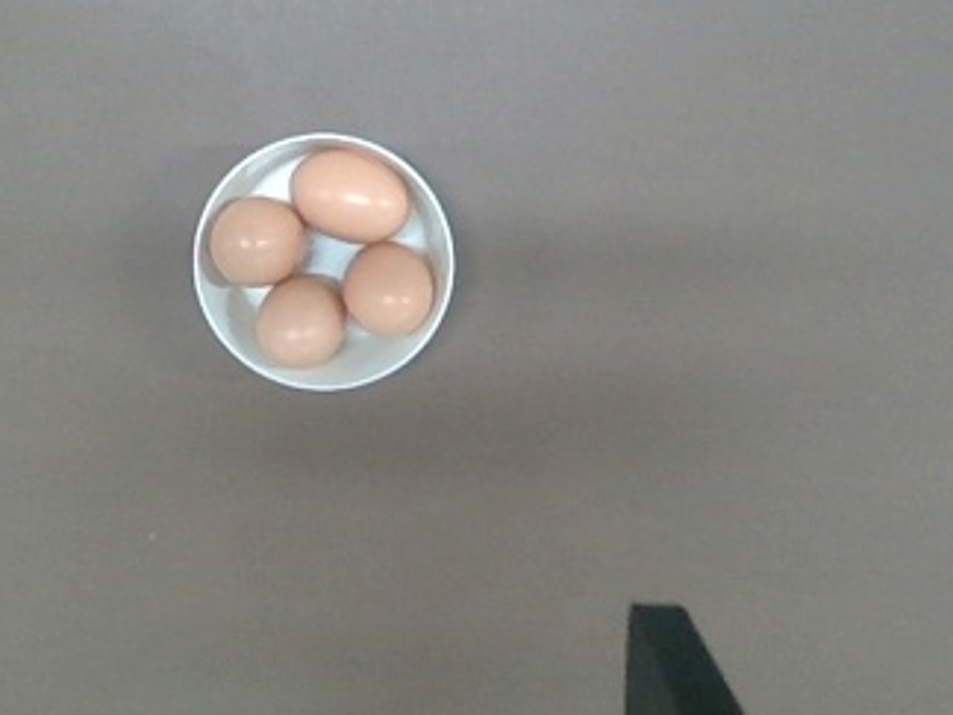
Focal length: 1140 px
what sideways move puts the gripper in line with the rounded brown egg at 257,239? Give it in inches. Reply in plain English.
The lateral offset of the rounded brown egg at 257,239 from the gripper fingertips is 1.6 inches left.
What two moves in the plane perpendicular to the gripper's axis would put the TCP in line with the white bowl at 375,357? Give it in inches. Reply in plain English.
To center the white bowl at 375,357 on the tool axis, the gripper moves 0.5 inches right and 1.9 inches down.
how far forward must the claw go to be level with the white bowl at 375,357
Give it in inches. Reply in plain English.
The along-axis distance from the fingertips to the white bowl at 375,357 works out to 14.4 inches.
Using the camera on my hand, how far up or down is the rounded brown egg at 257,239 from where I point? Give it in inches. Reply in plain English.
In end-effector coordinates, the vertical delta from the gripper's pointing axis to the rounded brown egg at 257,239 is 0.3 inches up.
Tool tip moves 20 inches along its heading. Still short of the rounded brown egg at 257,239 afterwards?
No.
